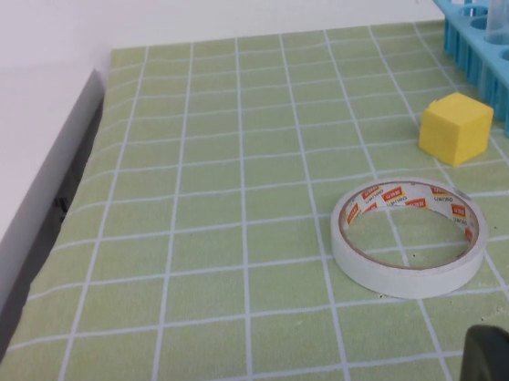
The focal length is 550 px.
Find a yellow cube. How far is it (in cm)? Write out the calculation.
Position in the image: (457, 122)
Edges: (422, 114), (487, 143)
Size in the image = sqrt((487 - 422)^2 + (143 - 114)^2) = 71 px
Physical size: about 5.4 cm
Depth = focal length * physical size / size in the image = 550 * 5.4 / 71 = 41.8 cm
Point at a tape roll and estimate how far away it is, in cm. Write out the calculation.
Position in the image: (398, 282)
Edges: (331, 238), (487, 238)
Size in the image = 487 - 331 = 156 px
Physical size: about 9.1 cm
Depth = focal length * physical size / size in the image = 550 * 9.1 / 156 = 32.1 cm
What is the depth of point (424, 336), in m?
0.298
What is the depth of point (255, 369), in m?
0.288
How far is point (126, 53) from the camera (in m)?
0.627
